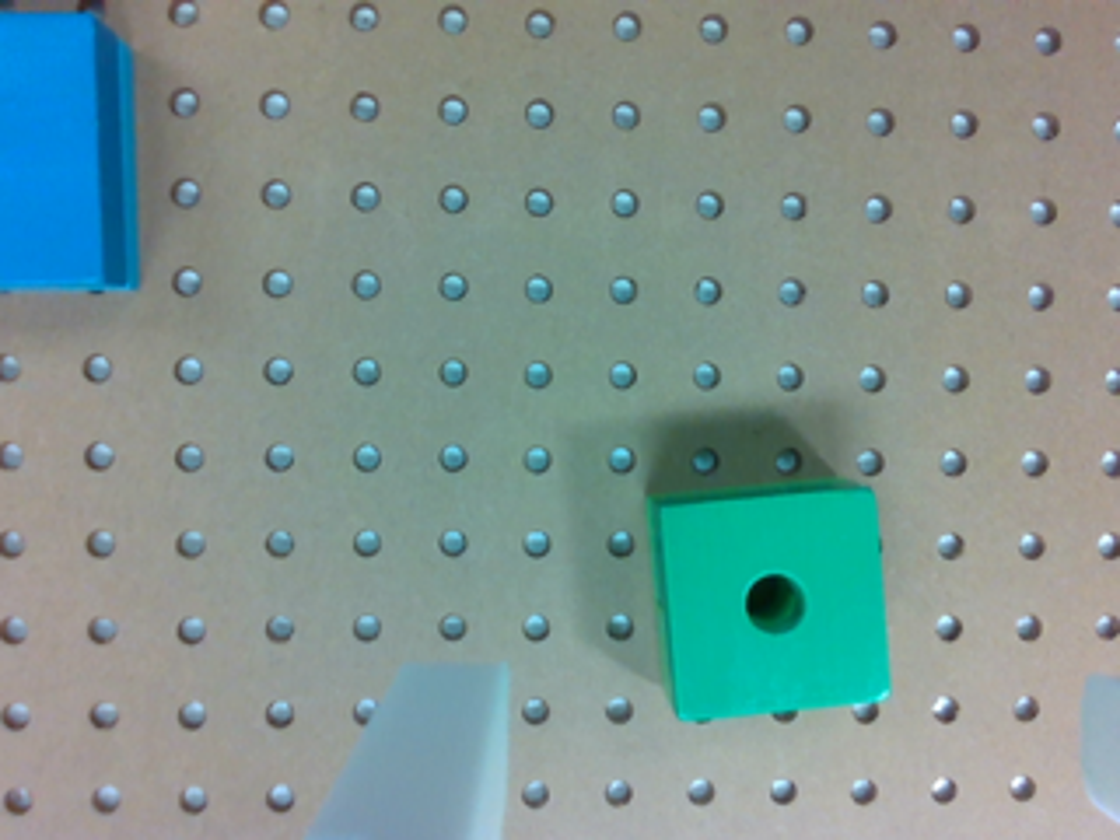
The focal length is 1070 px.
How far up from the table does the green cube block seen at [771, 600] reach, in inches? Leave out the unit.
1.2
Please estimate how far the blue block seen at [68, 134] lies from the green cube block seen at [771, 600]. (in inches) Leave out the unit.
8.8
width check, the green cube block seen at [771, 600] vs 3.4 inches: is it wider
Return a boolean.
false
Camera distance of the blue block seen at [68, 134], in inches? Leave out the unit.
10.8
